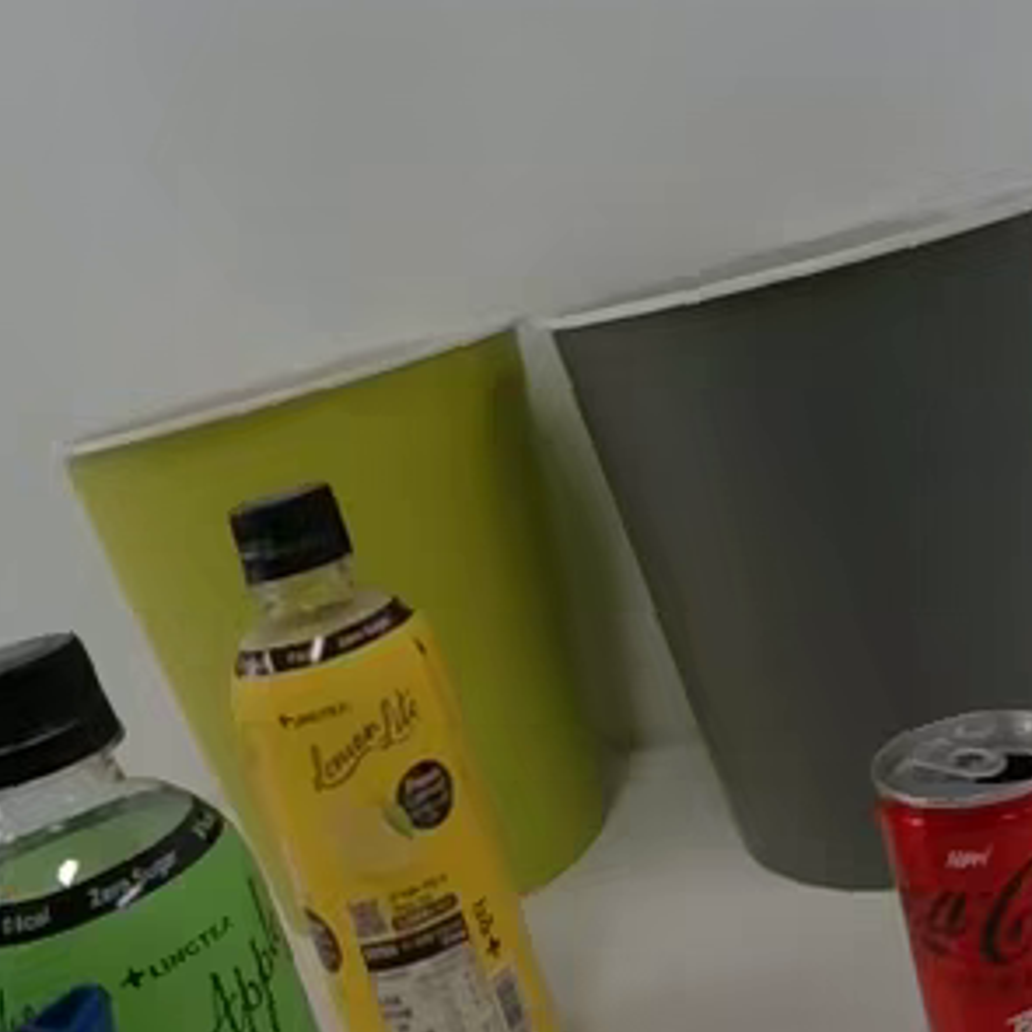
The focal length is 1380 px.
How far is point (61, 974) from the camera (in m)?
0.252
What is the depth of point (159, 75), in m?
0.640
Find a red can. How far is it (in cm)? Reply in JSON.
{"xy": [995, 848], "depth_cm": 33.6}
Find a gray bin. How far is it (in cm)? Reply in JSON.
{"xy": [837, 498], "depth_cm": 45.6}
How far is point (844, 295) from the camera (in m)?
0.424
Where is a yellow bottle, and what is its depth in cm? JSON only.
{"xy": [351, 732], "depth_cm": 38.2}
